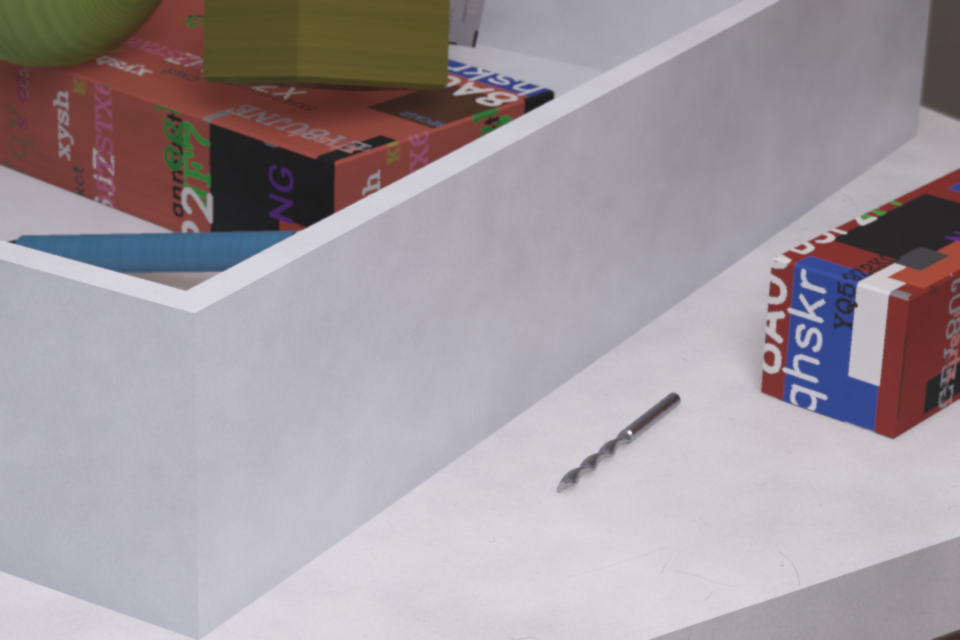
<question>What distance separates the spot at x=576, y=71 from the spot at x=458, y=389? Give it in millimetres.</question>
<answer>approx. 306 mm</answer>
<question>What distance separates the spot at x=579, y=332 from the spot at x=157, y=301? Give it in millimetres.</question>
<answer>approx. 177 mm</answer>
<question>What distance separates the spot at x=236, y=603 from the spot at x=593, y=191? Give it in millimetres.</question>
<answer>approx. 163 mm</answer>
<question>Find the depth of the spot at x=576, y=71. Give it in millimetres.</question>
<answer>approx. 911 mm</answer>
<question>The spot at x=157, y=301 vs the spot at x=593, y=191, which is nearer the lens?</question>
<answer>the spot at x=157, y=301</answer>
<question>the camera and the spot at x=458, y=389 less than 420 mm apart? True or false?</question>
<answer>false</answer>
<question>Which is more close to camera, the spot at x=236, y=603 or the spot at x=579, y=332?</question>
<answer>the spot at x=236, y=603</answer>
